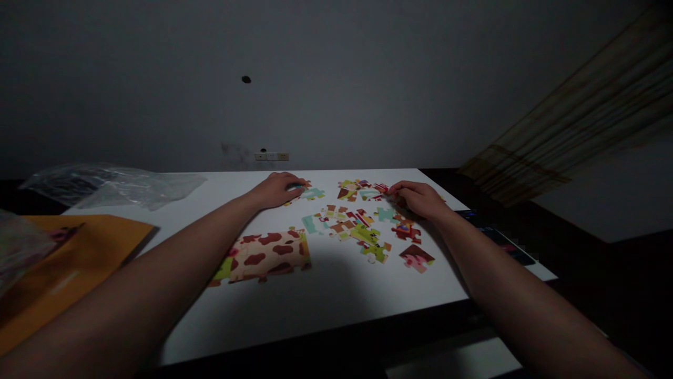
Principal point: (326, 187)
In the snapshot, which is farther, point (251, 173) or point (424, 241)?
point (251, 173)

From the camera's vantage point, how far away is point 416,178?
1.765 feet

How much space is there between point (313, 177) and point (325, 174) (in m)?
0.050

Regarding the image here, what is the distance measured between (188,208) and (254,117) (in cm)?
129.2

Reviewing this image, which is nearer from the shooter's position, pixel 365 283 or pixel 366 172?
pixel 365 283

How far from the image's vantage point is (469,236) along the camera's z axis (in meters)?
0.278

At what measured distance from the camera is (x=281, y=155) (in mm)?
1300

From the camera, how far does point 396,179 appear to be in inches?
20.60

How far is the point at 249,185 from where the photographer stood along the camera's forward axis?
440 millimetres

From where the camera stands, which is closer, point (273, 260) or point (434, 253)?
point (273, 260)

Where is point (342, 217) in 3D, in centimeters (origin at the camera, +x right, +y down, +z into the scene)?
(3.7, 8.9, 36.7)

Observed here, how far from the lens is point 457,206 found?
436 mm

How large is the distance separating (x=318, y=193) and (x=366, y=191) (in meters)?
0.135

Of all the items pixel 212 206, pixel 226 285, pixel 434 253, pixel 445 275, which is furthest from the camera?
pixel 212 206

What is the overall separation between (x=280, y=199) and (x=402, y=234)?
28.1cm

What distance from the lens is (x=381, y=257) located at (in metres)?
0.295

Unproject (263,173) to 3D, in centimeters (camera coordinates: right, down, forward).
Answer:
(-19.1, -5.5, 49.5)

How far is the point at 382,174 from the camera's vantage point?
54.9 cm

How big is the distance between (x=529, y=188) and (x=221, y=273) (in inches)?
87.80

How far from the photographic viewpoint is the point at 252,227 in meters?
0.324

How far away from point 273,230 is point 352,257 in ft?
0.537

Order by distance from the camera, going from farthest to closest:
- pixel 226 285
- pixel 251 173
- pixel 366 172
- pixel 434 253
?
pixel 366 172, pixel 251 173, pixel 434 253, pixel 226 285

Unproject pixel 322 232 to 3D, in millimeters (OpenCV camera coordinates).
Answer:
(-6, 121, 329)
